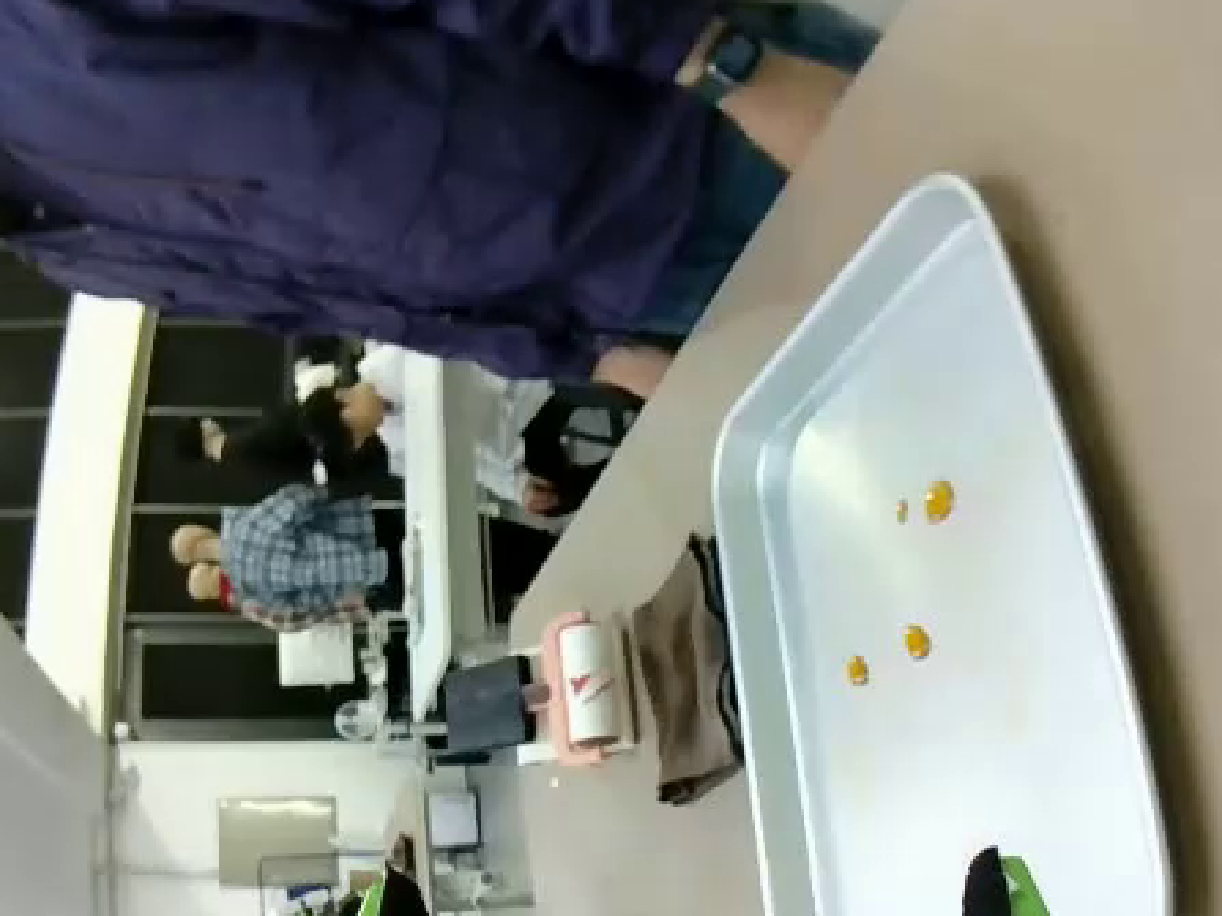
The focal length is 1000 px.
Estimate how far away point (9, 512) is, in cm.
484.8
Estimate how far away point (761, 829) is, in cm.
56.6
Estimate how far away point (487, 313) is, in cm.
86.3
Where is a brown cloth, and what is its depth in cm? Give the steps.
Location: (676, 624)
Edge pixels: (670, 573), (700, 793)
Size in the image = √((700 - 670)² + (793 - 573)²) = 222 px
Actual size ≈ 16.7 cm
Distance = focal length × actual size / size in the image = 1000 × 16.7 / 222 = 75.2 cm
